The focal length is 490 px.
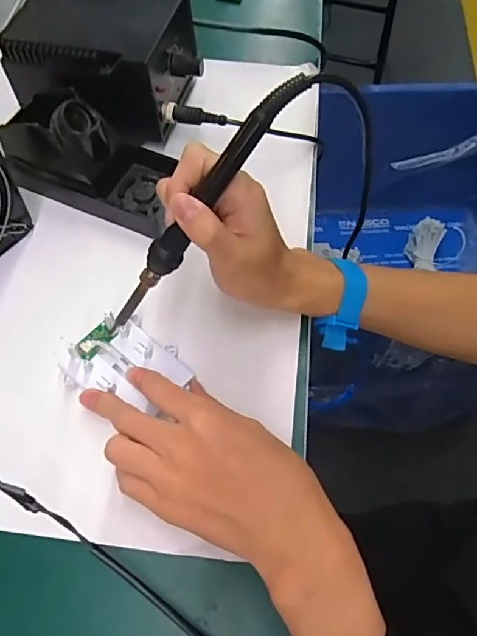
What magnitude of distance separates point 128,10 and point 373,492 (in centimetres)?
74.8

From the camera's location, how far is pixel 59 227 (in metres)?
0.419

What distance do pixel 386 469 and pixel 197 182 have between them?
680 millimetres

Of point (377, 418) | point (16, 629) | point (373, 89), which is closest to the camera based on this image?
point (16, 629)

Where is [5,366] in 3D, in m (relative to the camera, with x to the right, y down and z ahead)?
(-0.172, 0.036, 0.358)

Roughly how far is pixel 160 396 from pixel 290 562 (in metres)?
0.120

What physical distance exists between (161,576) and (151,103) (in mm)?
366

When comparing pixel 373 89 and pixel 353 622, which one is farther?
pixel 373 89

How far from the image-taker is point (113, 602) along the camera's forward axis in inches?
11.49

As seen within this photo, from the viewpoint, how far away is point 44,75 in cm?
41.8

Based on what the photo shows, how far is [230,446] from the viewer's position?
0.277 m

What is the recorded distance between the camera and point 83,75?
0.412 m

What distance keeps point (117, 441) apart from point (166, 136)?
0.292 metres

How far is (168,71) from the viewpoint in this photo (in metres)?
0.442

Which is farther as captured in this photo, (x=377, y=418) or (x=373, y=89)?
(x=377, y=418)

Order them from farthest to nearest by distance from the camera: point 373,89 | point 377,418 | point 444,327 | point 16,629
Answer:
1. point 377,418
2. point 373,89
3. point 444,327
4. point 16,629

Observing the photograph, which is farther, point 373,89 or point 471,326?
point 373,89

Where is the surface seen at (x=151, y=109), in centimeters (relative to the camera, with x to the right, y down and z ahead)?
(-7.6, -18.2, 42.5)

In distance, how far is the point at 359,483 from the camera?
813mm

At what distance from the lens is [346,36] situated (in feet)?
5.066

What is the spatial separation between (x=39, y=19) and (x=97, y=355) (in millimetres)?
296

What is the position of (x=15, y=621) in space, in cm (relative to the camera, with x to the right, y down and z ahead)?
(-13.0, 17.7, 28.3)

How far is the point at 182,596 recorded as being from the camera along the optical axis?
0.292 metres
